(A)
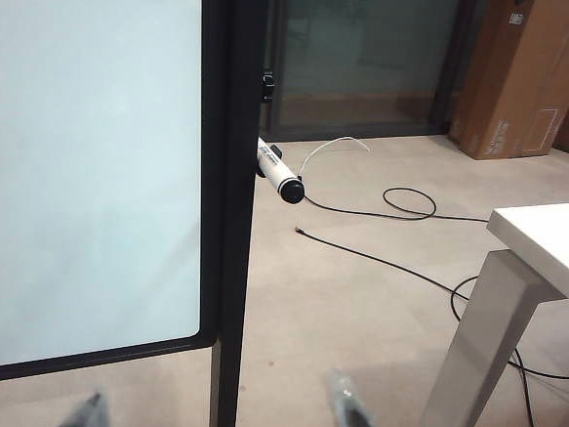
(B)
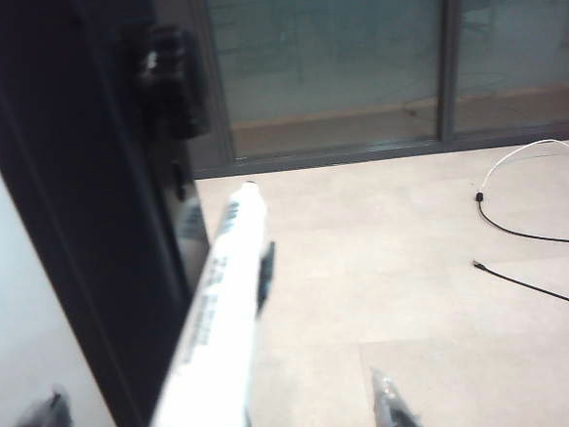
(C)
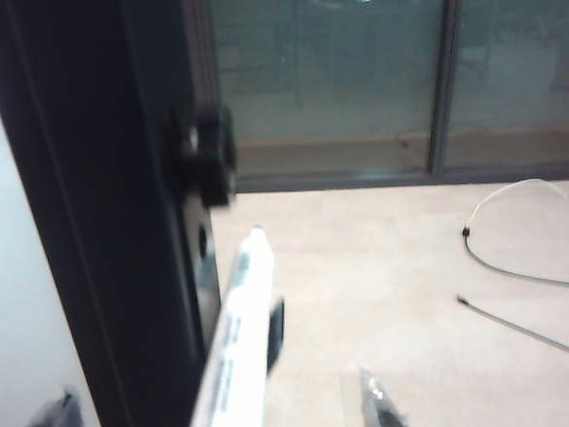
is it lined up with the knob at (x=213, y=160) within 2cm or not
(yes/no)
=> no
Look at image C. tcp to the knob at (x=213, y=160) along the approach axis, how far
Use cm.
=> 1.9cm or so.
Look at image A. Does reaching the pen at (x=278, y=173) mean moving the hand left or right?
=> From what I can see, right.
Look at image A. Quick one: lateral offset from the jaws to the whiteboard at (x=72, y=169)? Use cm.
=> Maybe 11.6cm left.
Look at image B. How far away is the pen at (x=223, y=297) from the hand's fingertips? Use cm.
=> 2.3cm from the fingertips.
